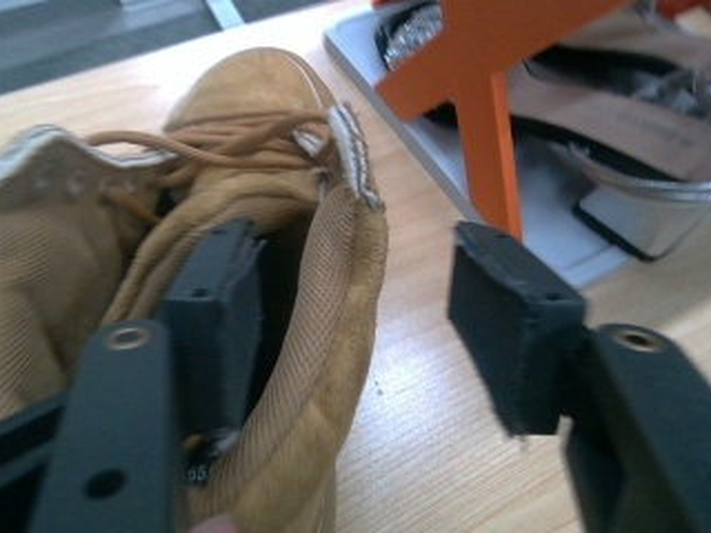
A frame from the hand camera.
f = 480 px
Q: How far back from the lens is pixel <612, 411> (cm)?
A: 6.7 cm or so.
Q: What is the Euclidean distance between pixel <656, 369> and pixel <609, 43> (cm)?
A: Just about 33.1 cm.
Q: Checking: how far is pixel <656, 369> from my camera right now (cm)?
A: I'd say 7.0 cm.
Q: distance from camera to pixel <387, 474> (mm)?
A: It's roughly 209 mm from the lens.
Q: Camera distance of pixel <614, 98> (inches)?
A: It's roughly 10.3 in from the lens.
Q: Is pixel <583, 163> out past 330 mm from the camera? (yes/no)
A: no
